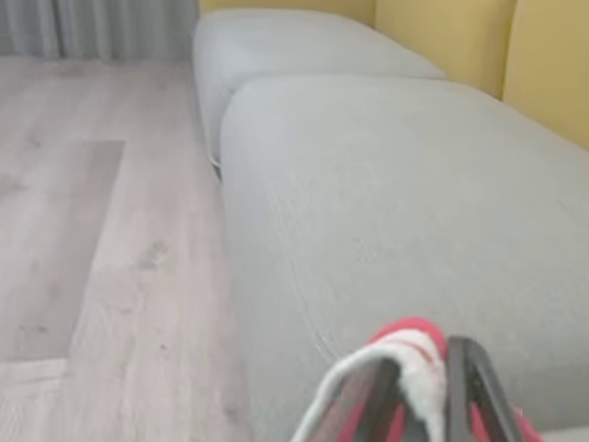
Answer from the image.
### Distance between the spot at column 63, row 214 and the spot at column 201, row 388 please
[cm] Number only.
80.0

### Distance between the spot at column 85, row 376 and the spot at column 302, row 204 please
[cm] Number only.
50.7

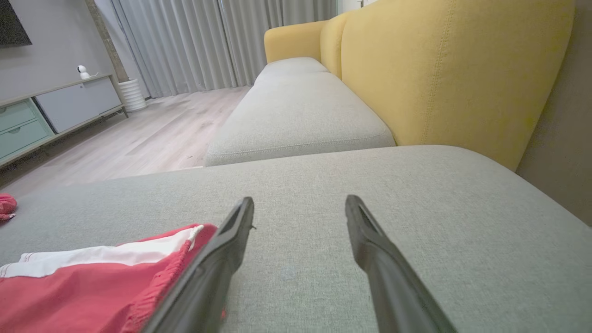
### Distance between the grey sofa seat at column 429, row 217 and the spot at column 491, row 265 please
[cm] Number only.
7.7

### Distance between the spot at column 409, row 161 and the spot at column 485, row 33 please
[cm] Number only.
30.3

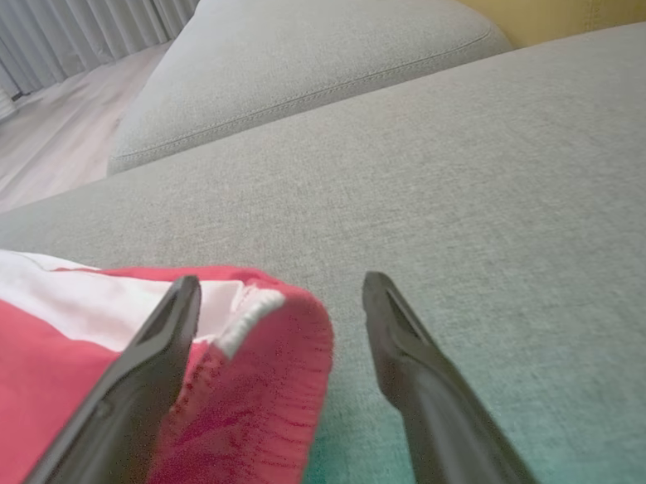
### Distance between the spot at column 295, row 80 and the spot at column 551, row 186 please
[cm] Number only.
38.1

### Distance between the spot at column 202, row 149 and the spot at column 463, row 118 please
[cm] Number only.
20.0

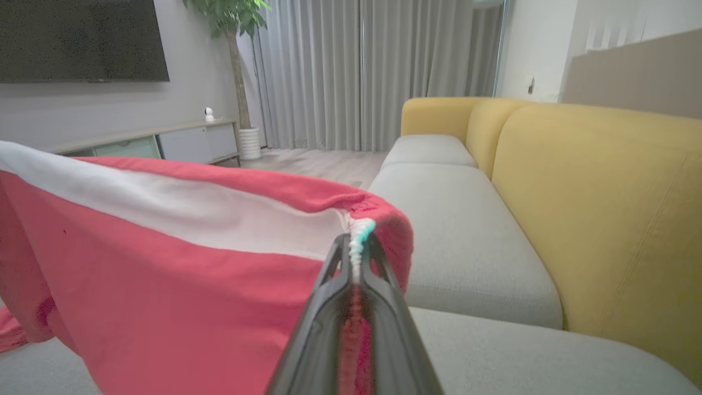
### Distance between the spot at column 649, row 221 and the dark screen at column 75, row 34 please
[cm] Number only.
289.0

### Distance between the spot at column 441, row 240 and the plant at column 228, row 15 please
[cm] Number only.
329.0

